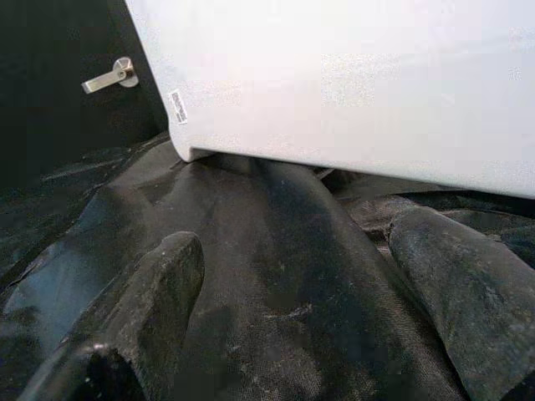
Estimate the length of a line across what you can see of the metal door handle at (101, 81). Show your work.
Actual size ≈ 11.5 cm
Opposite edges: (82, 88), (134, 69)
Size in the image = √((134 − 82)² + (88 − 69)²) = 55 px
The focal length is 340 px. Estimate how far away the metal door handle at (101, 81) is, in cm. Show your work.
Distance from the camera = focal length × actual size ÷ size in the image = 340 × 11.5 ÷ 55 = 71.1 cm
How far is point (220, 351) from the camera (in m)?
0.131
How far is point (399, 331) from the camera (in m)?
0.100
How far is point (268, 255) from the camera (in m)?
0.178
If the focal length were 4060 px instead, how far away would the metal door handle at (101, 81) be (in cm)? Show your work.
Distance from the camera = focal length × actual size ÷ size in the image = 4060 × 11.5 ÷ 55 = 848.9 cm
